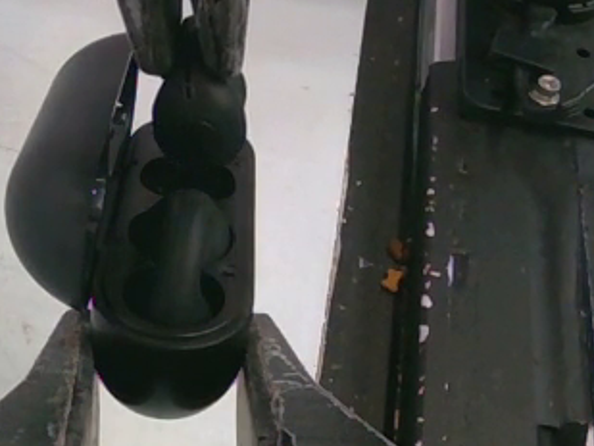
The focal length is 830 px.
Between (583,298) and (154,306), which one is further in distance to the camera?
(583,298)

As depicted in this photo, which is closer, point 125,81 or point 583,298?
point 125,81

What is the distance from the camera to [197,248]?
0.406 feet

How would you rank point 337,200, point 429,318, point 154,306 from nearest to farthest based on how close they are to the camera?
point 154,306 → point 429,318 → point 337,200

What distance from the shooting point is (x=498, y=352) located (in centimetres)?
29.7

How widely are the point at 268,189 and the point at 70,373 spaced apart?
224mm

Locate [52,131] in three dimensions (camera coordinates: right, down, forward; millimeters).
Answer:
(-37, -14, 123)

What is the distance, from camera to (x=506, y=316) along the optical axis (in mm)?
307

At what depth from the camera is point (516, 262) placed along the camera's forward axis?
32.3 centimetres

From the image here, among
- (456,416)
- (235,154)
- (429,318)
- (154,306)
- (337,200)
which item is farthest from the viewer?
(337,200)

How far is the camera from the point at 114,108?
12.8cm

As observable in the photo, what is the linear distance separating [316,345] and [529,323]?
0.079 meters

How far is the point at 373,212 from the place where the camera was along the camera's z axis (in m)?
0.343

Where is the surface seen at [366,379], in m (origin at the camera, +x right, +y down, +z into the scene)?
(0.023, 0.054, 0.291)

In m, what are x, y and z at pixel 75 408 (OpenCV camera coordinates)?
(-0.027, 0.022, 0.096)

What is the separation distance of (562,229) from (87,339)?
0.831 feet

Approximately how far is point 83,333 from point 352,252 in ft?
0.688

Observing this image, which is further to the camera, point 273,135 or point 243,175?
point 273,135

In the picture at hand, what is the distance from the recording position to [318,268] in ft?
1.008

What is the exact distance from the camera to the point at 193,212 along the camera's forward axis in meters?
0.128

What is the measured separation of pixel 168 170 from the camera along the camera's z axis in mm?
140
